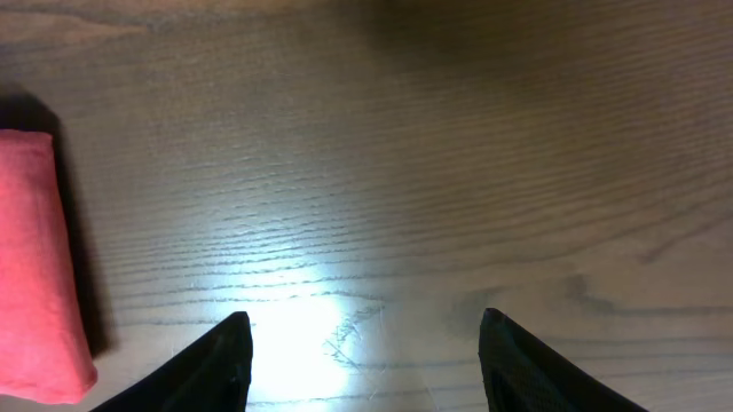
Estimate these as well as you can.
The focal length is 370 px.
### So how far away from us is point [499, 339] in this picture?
The depth is 8 centimetres.

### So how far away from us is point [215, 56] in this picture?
The depth is 20 centimetres.

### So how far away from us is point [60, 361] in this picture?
The depth is 21 centimetres.

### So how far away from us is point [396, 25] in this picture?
The depth is 21 centimetres.

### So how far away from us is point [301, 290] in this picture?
The depth is 24 centimetres.

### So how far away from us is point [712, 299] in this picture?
The depth is 26 centimetres.

